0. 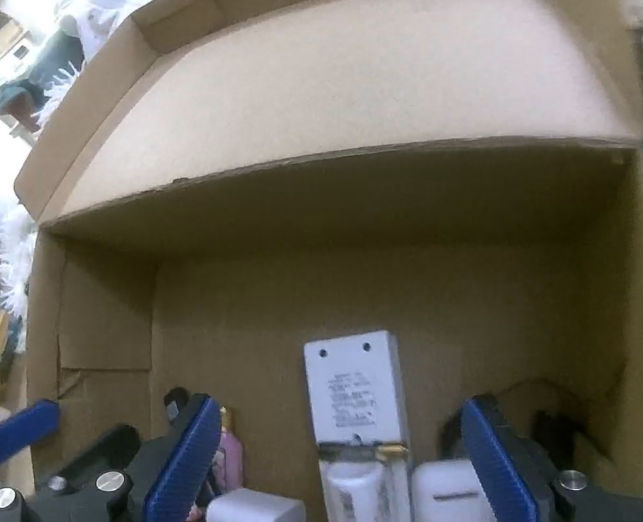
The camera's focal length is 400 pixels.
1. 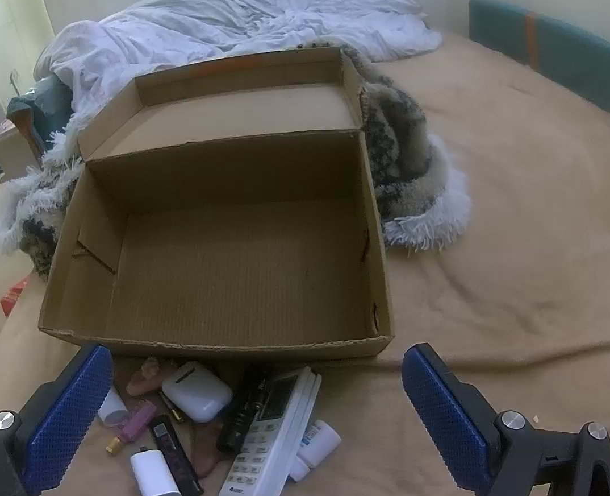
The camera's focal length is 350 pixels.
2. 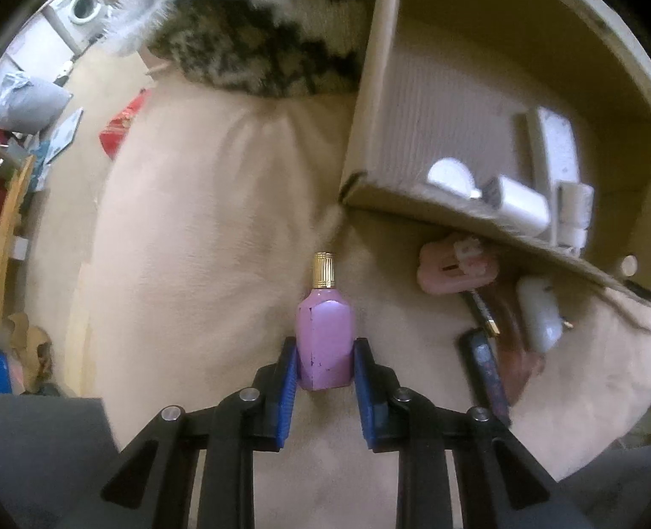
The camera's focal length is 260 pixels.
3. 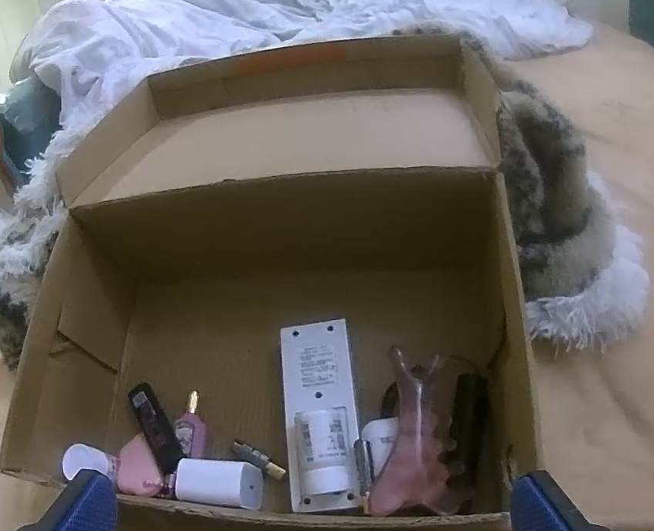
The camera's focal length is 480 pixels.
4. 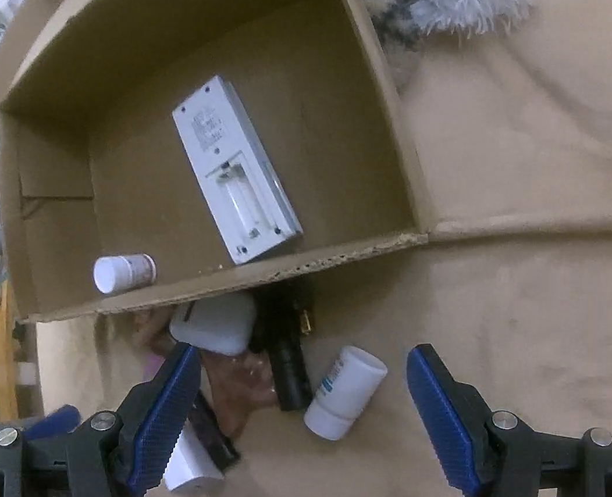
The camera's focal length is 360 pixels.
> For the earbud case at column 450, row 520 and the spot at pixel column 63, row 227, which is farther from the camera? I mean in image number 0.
the spot at pixel column 63, row 227
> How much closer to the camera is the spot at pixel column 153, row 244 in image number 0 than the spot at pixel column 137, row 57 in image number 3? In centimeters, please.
44.2cm
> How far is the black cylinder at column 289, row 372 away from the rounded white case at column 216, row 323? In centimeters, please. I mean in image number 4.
5.3cm
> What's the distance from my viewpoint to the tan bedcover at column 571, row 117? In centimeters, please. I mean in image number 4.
15.7cm
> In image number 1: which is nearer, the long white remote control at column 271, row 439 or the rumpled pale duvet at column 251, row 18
the long white remote control
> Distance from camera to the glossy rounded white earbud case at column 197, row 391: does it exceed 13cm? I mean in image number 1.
yep
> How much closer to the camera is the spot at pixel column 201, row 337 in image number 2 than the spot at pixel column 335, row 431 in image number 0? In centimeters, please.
5.3cm
